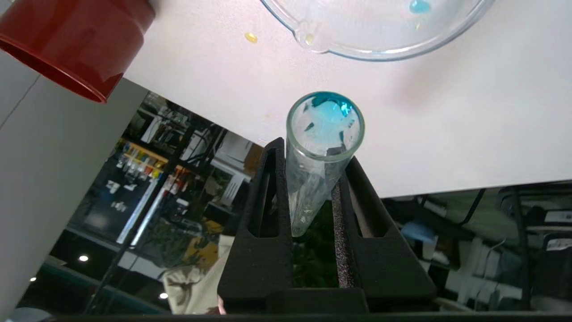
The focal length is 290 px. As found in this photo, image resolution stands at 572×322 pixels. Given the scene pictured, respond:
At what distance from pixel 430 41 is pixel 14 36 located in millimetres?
243

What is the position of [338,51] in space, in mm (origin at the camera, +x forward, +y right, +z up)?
(133, 26, 50)

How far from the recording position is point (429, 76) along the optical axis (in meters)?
0.180

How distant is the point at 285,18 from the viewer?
5.13 inches

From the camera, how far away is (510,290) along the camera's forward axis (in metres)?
2.645

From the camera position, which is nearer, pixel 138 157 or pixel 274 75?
pixel 274 75

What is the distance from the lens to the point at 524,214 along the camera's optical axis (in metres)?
0.292

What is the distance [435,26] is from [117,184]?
174.01 inches

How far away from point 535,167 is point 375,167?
6.51 inches

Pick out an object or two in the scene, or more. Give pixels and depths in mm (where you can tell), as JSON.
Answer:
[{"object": "yellow drop", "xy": [251, 38], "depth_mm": 228}, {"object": "beaker", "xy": [375, 45]}, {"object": "dark red cup", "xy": [76, 40], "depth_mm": 198}]

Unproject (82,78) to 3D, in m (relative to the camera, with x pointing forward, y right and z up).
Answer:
(0.203, -0.143, 0.057)

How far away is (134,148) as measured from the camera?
2.143 metres

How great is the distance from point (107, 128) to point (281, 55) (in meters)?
0.723

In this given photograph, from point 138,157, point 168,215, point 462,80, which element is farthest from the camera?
point 168,215

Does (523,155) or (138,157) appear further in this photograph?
(138,157)

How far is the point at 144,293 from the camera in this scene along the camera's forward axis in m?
3.536

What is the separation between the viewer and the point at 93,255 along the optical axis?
3897 millimetres

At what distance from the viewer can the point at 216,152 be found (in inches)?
103.62
